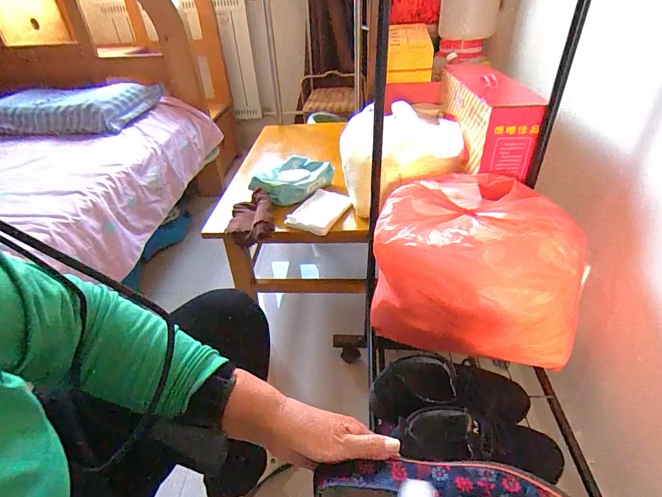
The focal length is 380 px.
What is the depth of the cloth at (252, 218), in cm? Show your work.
Opposite edges: (258, 188), (258, 243)
Physical size ~ 12.7 cm
Apparent size = 243 - 188 = 55 px
Depth = focal length * physical size / apparent size = 380 * 12.7 / 55 = 87.7 cm
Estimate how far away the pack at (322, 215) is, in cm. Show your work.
Opposite edges: (283, 222), (352, 203)
Physical size ~ 16.3 cm
Apparent size = sqrt((352 - 283)**2 + (222 - 203)**2) = 72 px
Depth = focal length * physical size / apparent size = 380 * 16.3 / 72 = 86.0 cm
